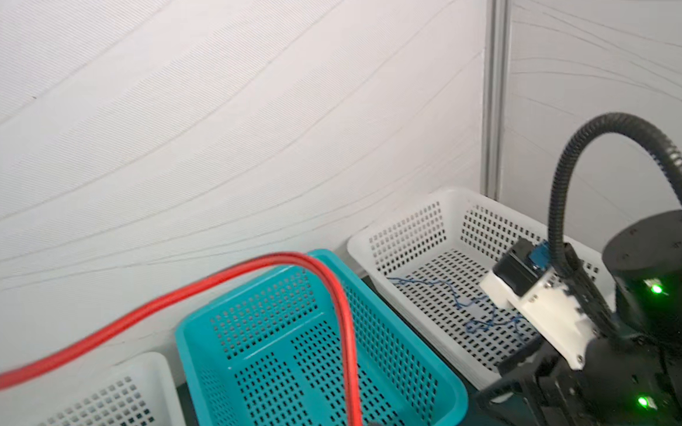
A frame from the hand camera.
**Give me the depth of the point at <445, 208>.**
0.749 m

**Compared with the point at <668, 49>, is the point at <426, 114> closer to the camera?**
Nope

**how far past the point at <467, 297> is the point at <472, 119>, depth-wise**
0.131 m

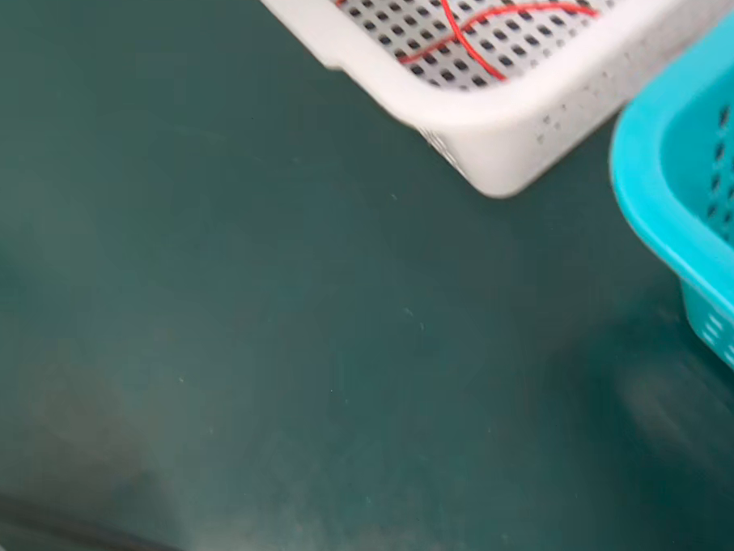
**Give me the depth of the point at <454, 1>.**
0.321 m

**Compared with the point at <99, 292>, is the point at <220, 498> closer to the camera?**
Yep

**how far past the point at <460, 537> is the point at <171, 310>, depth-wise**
0.086 m

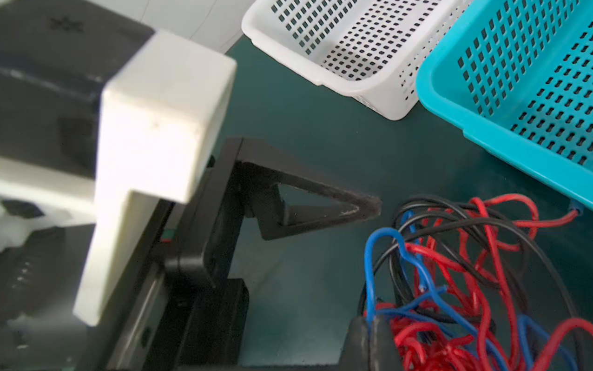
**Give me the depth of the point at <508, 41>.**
0.234 m

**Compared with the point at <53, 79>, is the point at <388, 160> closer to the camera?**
Nope

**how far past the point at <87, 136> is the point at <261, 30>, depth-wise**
0.334 m

